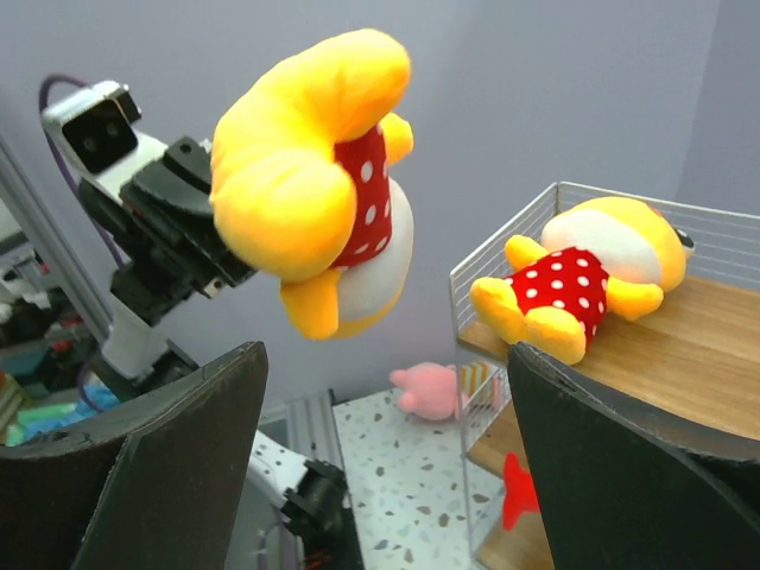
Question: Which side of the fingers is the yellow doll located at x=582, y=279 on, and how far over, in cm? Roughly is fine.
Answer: 15 cm right

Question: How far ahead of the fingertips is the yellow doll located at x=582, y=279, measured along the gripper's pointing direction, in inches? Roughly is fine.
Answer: about 6 in

